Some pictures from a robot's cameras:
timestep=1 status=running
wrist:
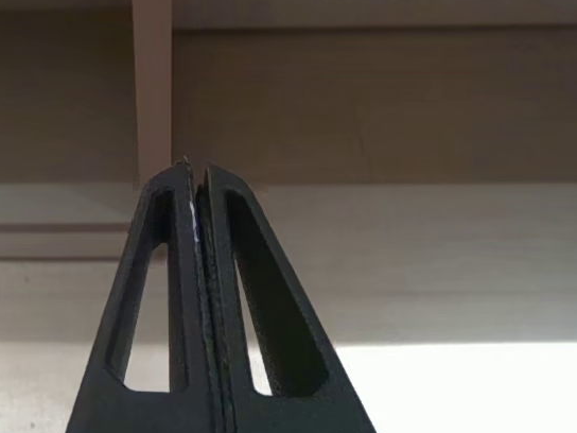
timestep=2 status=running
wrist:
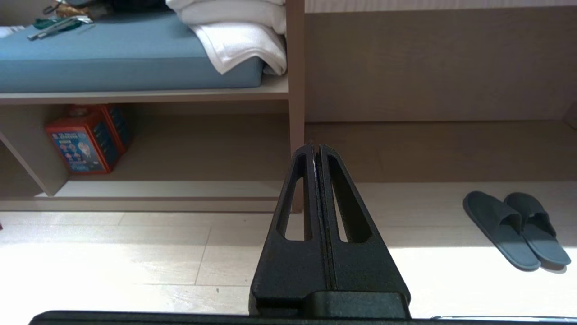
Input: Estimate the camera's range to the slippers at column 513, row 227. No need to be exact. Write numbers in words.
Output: Eighty-five centimetres.
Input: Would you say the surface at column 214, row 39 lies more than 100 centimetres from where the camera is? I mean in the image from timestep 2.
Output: No.
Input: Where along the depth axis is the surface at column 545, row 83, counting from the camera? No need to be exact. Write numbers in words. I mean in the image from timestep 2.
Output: One hundred eighteen centimetres.
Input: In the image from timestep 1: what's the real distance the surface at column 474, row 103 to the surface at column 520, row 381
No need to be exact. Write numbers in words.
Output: Forty-nine centimetres.
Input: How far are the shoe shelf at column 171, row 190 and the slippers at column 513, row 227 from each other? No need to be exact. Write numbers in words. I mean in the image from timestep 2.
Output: One hundred five centimetres.
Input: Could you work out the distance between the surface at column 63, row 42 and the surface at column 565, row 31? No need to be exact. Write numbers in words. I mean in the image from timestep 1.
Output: Eighty-eight centimetres.
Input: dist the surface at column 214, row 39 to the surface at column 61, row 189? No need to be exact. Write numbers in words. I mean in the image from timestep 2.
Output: Seventy-five centimetres.
